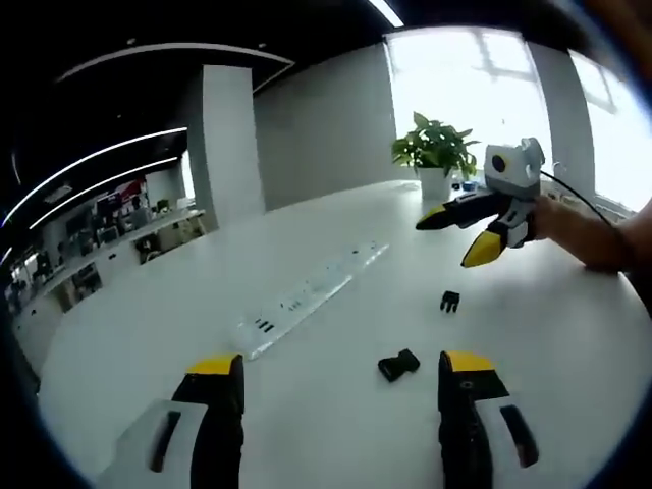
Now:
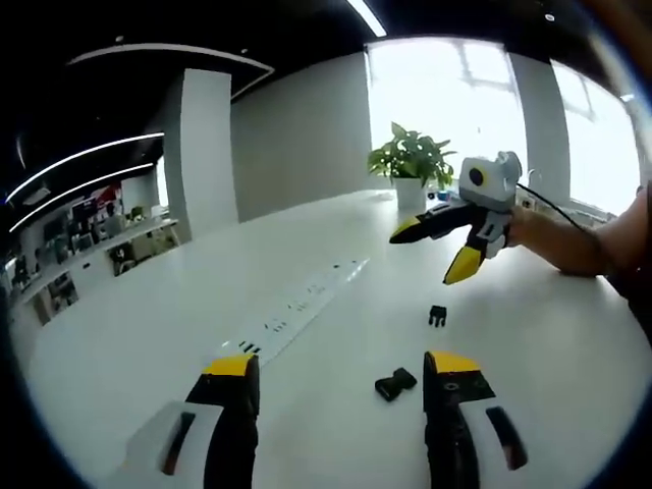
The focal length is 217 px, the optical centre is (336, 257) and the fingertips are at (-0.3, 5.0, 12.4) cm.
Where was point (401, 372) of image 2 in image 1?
[405, 353]
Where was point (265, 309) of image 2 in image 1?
[282, 290]
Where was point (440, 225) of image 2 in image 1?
[467, 214]
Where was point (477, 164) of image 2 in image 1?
[499, 151]
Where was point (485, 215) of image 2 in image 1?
[509, 203]
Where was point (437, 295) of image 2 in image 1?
[453, 282]
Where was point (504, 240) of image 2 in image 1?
[527, 228]
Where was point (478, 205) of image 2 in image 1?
[502, 193]
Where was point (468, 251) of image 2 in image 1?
[488, 235]
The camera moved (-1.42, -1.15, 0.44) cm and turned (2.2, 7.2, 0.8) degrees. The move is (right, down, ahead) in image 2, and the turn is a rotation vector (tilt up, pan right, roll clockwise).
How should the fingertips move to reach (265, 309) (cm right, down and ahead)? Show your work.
Same point in image 1: (282, 290)
Lens distortion: too large to triangulate
Depth by eye ~ 26.7 cm
Right of the camera ~ -9.3 cm
Down from the camera ~ 6.8 cm
Offset = (right, down, depth) - fingertips = (-9.3, 6.8, 26.7) - (-0.3, 5.0, 12.4) = (-9.0, 1.8, 14.3) cm
Between the fingers? no
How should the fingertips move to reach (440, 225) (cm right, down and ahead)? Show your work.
Same point in image 1: (467, 214)
Lens distortion: too large to triangulate
Depth by eye ~ 27.6 cm
Right of the camera ~ 14.6 cm
Down from the camera ~ -4.4 cm
Offset = (right, down, depth) - fingertips = (14.6, -4.4, 27.6) - (-0.3, 5.0, 12.4) = (14.9, -9.4, 15.2) cm
Between the fingers? no
